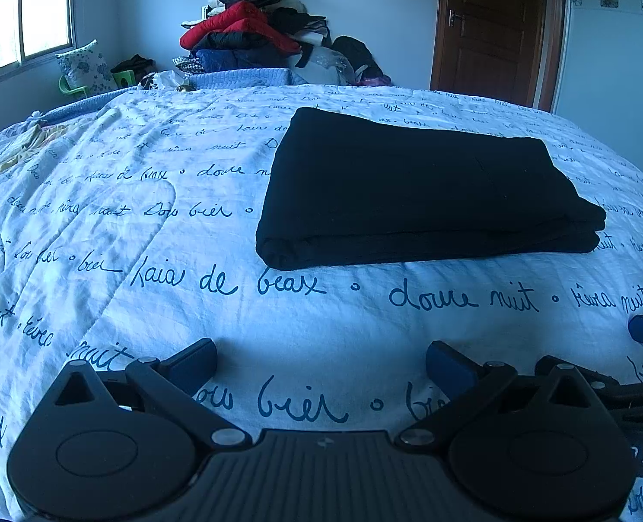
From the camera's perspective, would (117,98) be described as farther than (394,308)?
Yes

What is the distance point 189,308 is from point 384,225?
0.117 m

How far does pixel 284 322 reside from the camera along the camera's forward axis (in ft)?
0.514

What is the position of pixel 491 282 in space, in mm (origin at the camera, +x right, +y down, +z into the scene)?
(103, 13, 177)

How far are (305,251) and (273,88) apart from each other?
0.610 metres

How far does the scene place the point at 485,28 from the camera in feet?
5.627

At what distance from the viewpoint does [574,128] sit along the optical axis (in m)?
0.536

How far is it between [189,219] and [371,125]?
0.199 meters

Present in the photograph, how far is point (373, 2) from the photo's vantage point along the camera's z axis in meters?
1.779

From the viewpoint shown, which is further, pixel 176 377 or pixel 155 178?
pixel 155 178

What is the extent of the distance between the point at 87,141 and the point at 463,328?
1.945ft

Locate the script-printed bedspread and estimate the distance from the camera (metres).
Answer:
(164, 255), 0.197 metres

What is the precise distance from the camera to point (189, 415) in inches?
2.57

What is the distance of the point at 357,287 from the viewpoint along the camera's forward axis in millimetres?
173

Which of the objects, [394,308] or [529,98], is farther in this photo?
[529,98]

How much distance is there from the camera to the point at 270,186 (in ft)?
0.725

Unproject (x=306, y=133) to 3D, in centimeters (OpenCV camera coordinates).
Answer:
(-1.4, -11.7, 28.0)

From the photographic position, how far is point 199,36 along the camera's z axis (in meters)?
1.504
